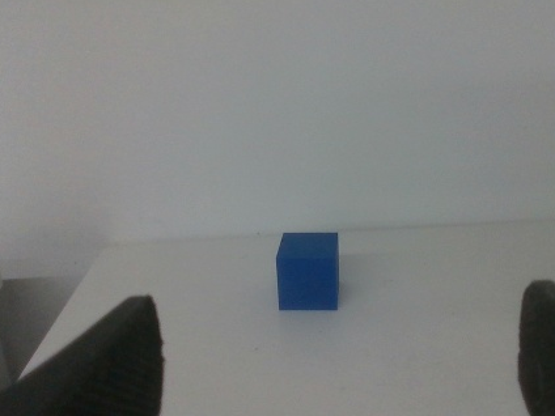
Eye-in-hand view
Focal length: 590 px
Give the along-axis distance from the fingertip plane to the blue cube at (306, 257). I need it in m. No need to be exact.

Projected onto the approach axis, the distance from the fingertips to the blue cube at (306, 257) comes to 0.34 metres.

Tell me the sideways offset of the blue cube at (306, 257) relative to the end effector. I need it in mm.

The lateral offset of the blue cube at (306, 257) from the gripper fingertips is 19 millimetres left.

